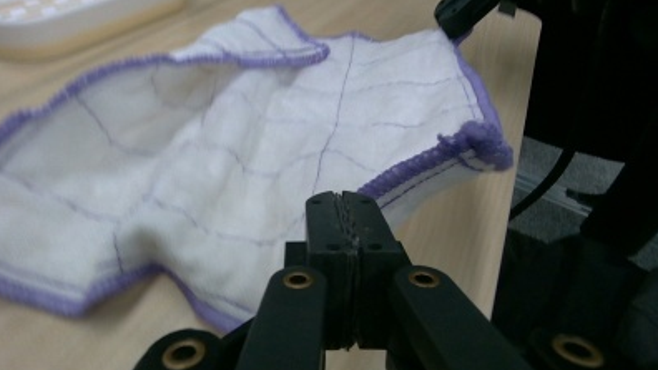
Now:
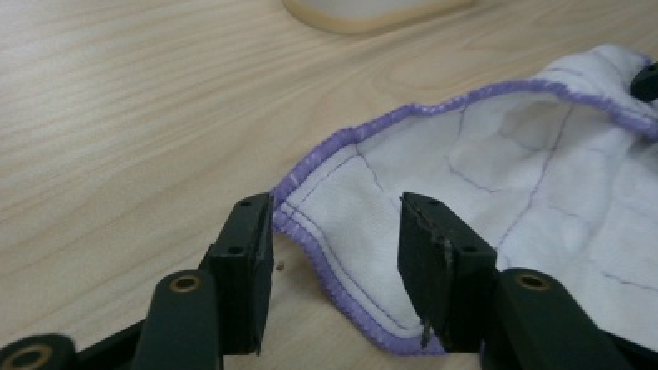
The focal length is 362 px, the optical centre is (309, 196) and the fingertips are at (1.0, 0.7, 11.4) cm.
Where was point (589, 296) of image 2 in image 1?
[251, 198]
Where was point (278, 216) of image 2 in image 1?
out of view
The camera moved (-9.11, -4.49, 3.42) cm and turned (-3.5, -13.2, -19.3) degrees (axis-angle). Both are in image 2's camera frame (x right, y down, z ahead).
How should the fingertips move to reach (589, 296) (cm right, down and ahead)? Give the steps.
In image 1: (251, 198)
Lens distortion: small
Corrected for the turn = (251, 198) rotated by (3.5, 13.2, 19.3) degrees = (340, 171)
Disparity in x = 340 − 589 = -249 px
Pixels from centre = 340 − 309 = 31 px
Depth = (focal length × move right − pixels from centre × move ahead) / disparity = (362 × (-9.11) − 31 × 3.42) / (-249) = (-3297.82 − 106.02) / (-249) = -3403.84 / (-249) = 13.7 cm
Right of the camera = (x − centre x) × depth / focal length = (589 − 309) × 13.7 / 362 = 10.6 cm
Down from the camera = (y − centre y) × depth / focal length = (296 − 196) × 13.7 / 362 = 3.8 cm
Offset = (right, down, depth) − fingertips = (10.6, 3.8, 13.7) − (1.0, 0.7, 11.4) = (9.6, 3.1, 2.3) cm
Between the fingers? no
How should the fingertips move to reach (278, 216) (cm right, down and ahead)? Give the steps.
In image 1: out of view, so can't triangulate
Depth by eye ≈ 11.5 cm
Right of the camera = (x − centre x) × depth / focal length = (278 − 309) × 11.5 / 362 = -1.0 cm
Down from the camera = (y − centre y) × depth / focal length = (216 − 196) × 11.5 / 362 = 0.6 cm
Offset = (right, down, depth) − fingertips = (-1.0, 0.6, 11.5) − (1.0, 0.7, 11.4) = (-2.0, -0.1, 0.1) cm
Between the fingers? yes
